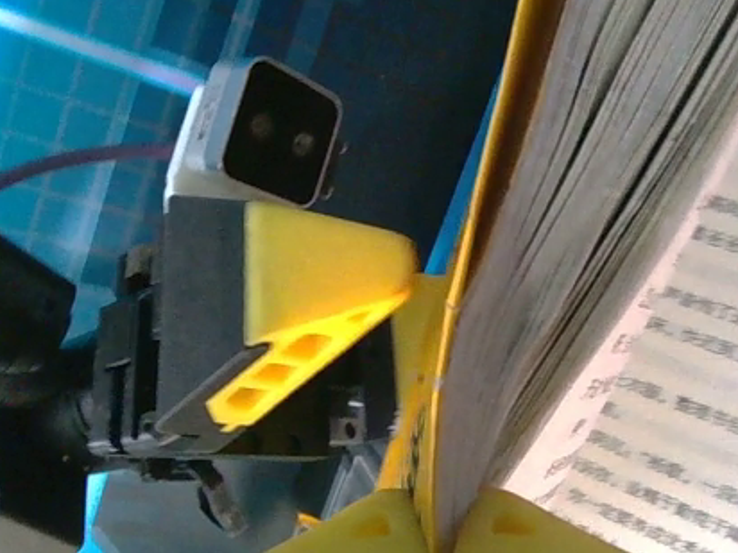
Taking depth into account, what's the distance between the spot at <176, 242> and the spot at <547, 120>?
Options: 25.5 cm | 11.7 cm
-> 11.7 cm
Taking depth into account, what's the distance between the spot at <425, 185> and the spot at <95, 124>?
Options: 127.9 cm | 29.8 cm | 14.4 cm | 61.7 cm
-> 29.8 cm
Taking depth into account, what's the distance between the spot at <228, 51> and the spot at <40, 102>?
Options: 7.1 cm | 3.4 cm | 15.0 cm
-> 15.0 cm
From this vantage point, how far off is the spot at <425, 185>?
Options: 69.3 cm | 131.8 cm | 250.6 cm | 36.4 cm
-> 69.3 cm
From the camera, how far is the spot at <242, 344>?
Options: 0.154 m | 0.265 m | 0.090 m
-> 0.154 m
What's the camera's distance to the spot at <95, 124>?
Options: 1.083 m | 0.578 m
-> 0.578 m
